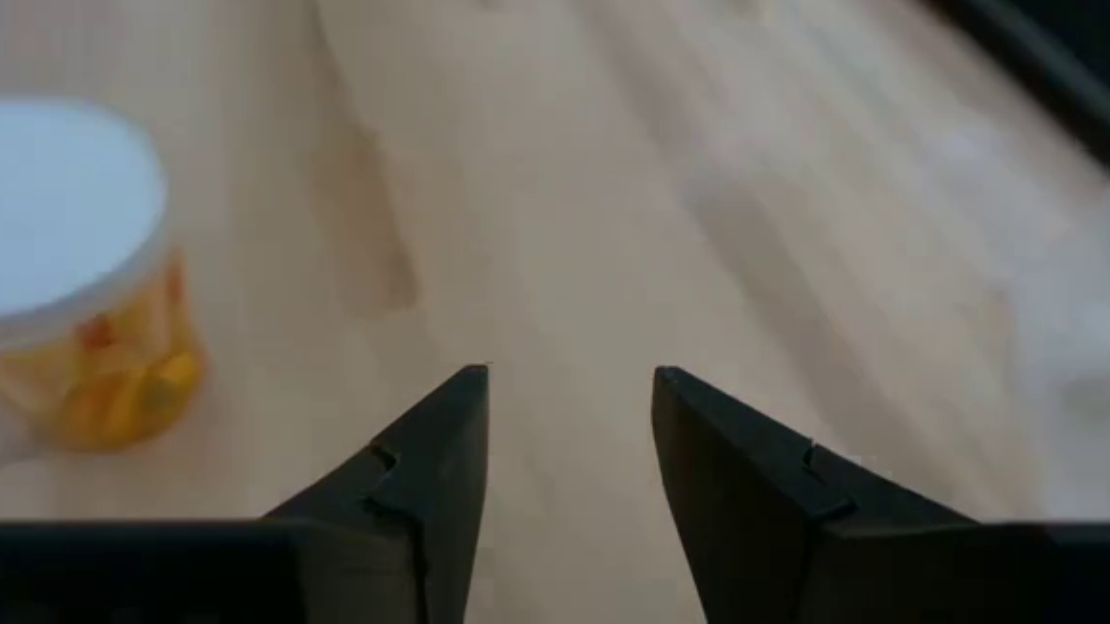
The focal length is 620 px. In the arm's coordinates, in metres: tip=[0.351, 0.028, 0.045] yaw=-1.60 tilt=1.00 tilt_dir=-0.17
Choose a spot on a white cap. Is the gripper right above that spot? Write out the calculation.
White cap: at (37, 175)
Going straight down, the gripper lands at: (511, 487)
Offset right in the picture ≈ -0.092 m
Offset up in the picture ≈ 0.020 m
Picture right, in the arm's axes = (cos(yaw), sin(yaw)) = (cos(-1.60), sin(-1.60)) = (-0.029, -1.000)
Picture up, in the arm's axes = (-sin(yaw), cos(yaw)) = (1.000, -0.029)
Move = offset right · picture right + offset up · picture up = -0.092 · (-0.029, -1.000) + 0.020 · (1.000, -0.029) = (0.023, 0.091) m
Goal = tip + move = (0.351, 0.028) + (0.023, 0.091) = (0.374, 0.119) m
Distance to move = √(0.023² + 0.091²) = 0.094 m
Lined up (within 0.02 m)? 0.094 ≥ 0.02, so no
